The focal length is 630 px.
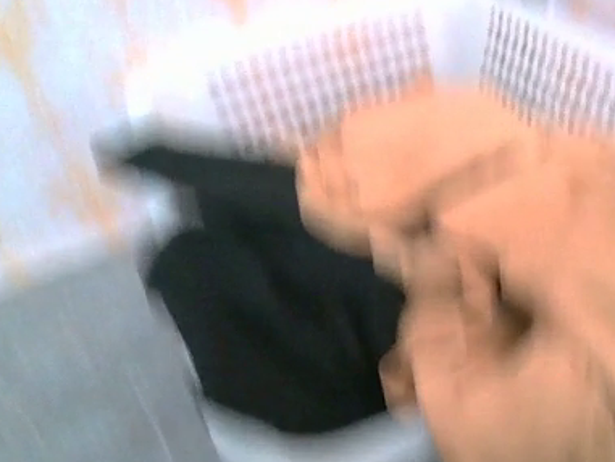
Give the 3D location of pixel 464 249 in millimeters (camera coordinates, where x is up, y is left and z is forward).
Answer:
(-7, -59, 231)

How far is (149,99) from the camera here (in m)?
0.407

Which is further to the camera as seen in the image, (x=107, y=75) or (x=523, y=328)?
(x=107, y=75)

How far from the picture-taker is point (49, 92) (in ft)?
1.433

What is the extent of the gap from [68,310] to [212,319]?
25.7cm

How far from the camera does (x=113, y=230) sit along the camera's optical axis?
494 mm

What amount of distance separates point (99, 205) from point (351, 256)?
28.9cm

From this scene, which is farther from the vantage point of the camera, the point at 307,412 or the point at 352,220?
the point at 352,220

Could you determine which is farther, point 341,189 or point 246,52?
point 246,52

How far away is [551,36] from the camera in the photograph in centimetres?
38.4

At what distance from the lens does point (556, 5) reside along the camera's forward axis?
0.467 metres

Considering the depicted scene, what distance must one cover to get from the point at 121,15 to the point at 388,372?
316 millimetres

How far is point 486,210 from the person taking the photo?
245 mm

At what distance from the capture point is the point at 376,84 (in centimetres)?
47.7

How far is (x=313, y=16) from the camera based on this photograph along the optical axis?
0.452m

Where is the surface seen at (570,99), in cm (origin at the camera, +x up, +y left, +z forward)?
(8.2, -16.4, 38.0)

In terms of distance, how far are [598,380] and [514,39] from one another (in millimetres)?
311

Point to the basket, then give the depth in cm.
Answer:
[341, 70], 46.5 cm
